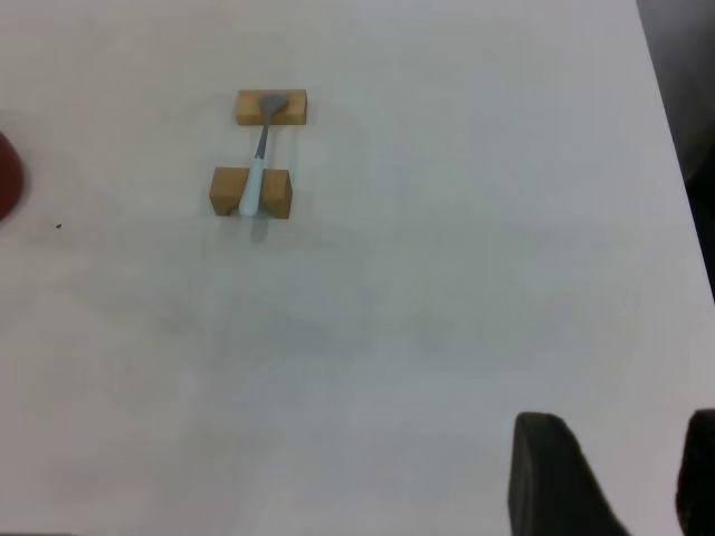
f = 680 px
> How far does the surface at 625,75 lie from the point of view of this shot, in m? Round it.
0.63 m
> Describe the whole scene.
A pale, smooth tabletop fills most of the view, with a small utensil resting across two brown blocks toward the upper left. Part of a dark red rounded object shows at the left edge, and two dark gripper fingers reach in at the lower right. A dark area lies beyond the table's edge at the upper right.
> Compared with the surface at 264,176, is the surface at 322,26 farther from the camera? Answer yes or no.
Yes
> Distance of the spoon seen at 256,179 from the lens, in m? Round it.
0.54 m
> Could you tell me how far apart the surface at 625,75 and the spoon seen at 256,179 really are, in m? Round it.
0.35 m
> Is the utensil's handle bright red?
No, it's pale blue.
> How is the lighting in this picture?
The light is soft and fairly even, with faint reflections on the tabletop.
